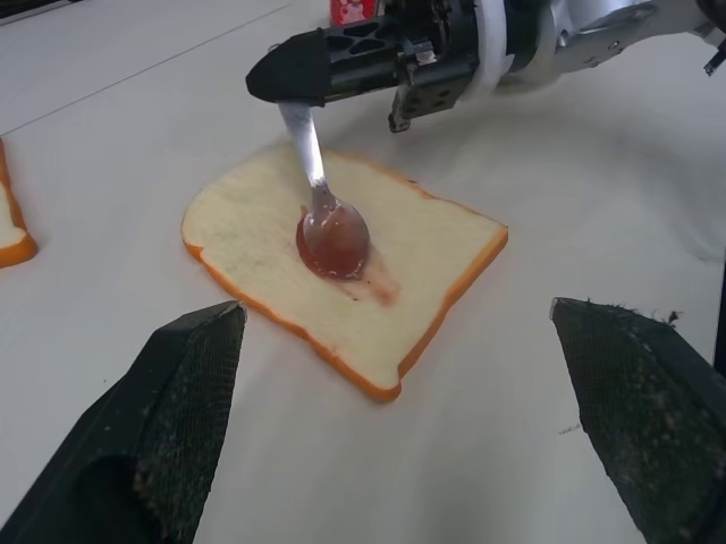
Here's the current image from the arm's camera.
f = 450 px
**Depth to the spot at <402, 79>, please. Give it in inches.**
8.0 in

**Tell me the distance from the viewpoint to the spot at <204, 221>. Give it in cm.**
22.1 cm

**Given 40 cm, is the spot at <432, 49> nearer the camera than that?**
Yes

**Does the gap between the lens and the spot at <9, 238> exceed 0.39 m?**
No

